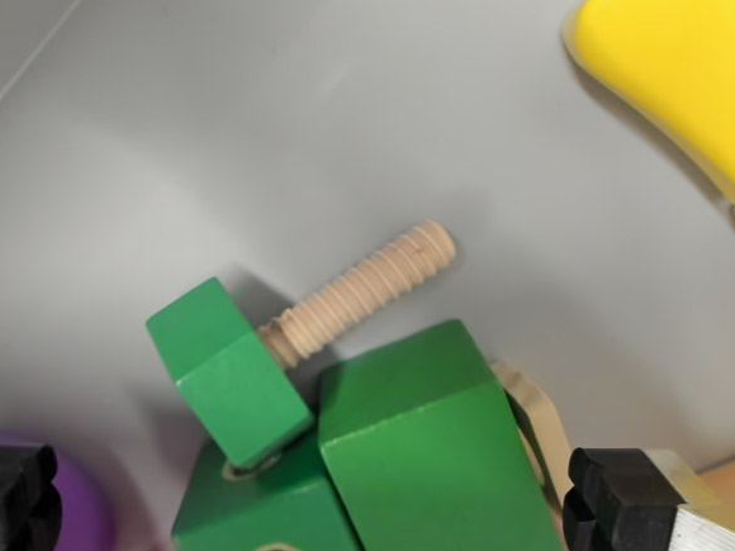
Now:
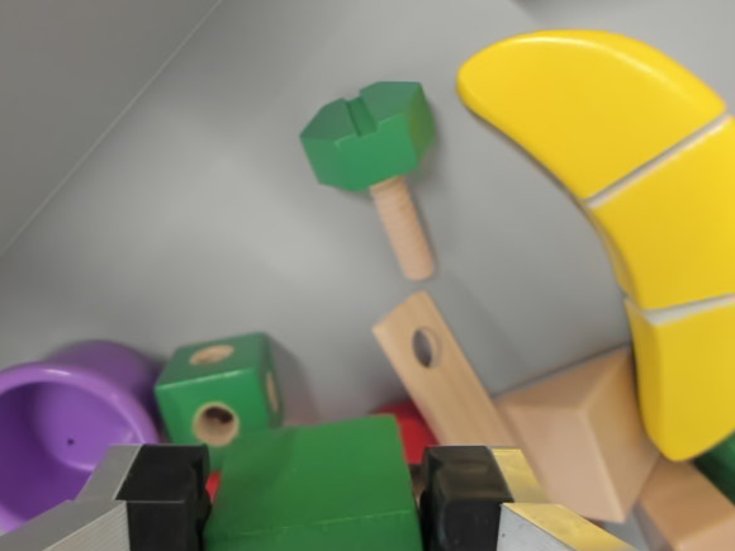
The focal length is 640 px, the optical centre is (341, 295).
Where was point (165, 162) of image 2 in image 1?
[98, 163]
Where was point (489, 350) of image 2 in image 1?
[593, 442]
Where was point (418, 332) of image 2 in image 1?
hidden
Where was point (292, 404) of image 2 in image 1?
hidden
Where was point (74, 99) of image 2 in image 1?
out of view
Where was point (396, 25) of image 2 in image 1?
out of view
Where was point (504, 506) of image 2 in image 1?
on the gripper
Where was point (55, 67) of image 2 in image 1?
out of view
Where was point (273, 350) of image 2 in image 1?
hidden
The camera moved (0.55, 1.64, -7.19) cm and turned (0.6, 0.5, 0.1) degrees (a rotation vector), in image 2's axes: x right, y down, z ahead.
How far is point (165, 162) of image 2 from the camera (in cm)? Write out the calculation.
In image 1: (98, 163)
Lens distortion: small
Corrected for the turn = (98, 163) rotated by (-0.6, -0.5, -0.1) degrees = (92, 170)
Parallax in x = 92 - 165 = -73 px
Pixels from centre = 92 - 341 = -249 px
Depth = (focal length × move right - pixels from centre × move ahead) / parallax = (640 × 0.55 - (-249) × (-7.19)) / (-73) = (352 - 1790.31) / (-73) = -1438.31 / (-73) = 19.7 cm
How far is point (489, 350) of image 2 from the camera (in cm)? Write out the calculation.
In image 1: (593, 442)
Lens distortion: small
Corrected for the turn = (593, 442) rotated by (-0.6, -0.5, -0.1) degrees = (587, 448)
Parallax in x = 587 - 489 = 98 px
Pixels from centre = 587 - 341 = 246 px
Depth = (focal length × move right - pixels from centre × move ahead) / parallax = (640 × 0.55 - 246 × (-7.19)) / 98 = (352 - (-1768.74)) / 98 = 2120.74 / 98 = 21.6 cm
